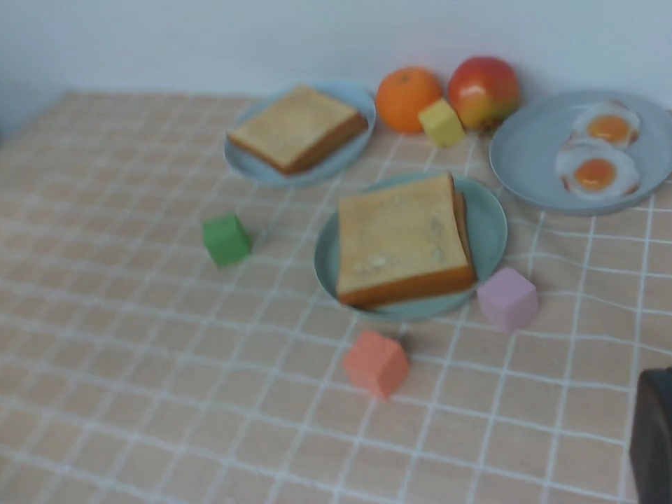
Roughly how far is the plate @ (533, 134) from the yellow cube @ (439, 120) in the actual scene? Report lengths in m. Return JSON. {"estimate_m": 0.102}
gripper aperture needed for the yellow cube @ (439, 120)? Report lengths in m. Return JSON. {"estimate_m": 0.038}
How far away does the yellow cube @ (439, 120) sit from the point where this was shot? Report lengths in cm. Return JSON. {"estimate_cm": 68.6}
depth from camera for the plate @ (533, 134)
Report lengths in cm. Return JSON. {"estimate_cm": 68.6}
